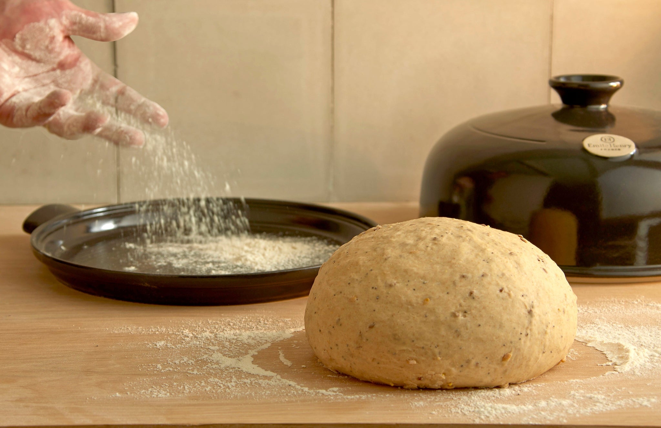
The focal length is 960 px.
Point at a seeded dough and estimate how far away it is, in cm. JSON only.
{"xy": [440, 306], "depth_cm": 74.4}
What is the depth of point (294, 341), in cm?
83.1
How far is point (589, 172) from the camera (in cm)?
95.8
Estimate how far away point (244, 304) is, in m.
0.917
